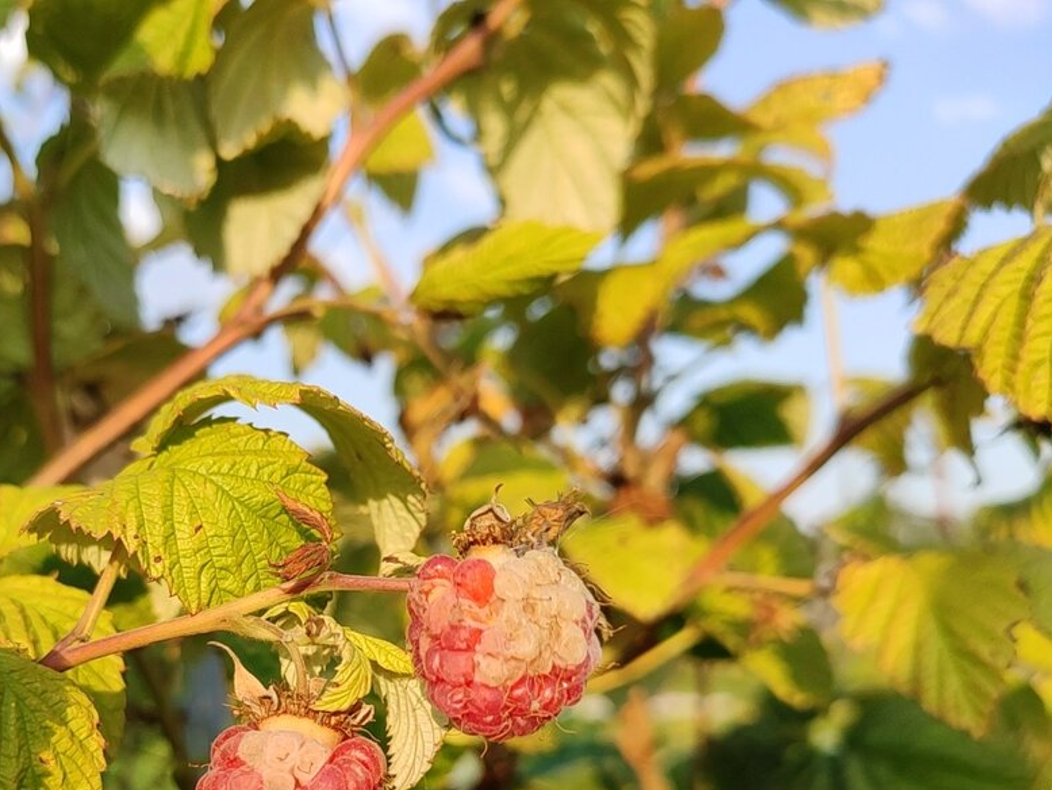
<question>What's the depth to the ripening raspberry near <503, 626>?</question>
<answer>The ripening raspberry near <503, 626> is at a depth of 21.8 cm.</answer>
<question>How far should the jaws open to grab the ripening raspberry near <503, 626>?</question>
<answer>From the image, the width of the ripening raspberry near <503, 626> is estimated at 2.0 cm.</answer>
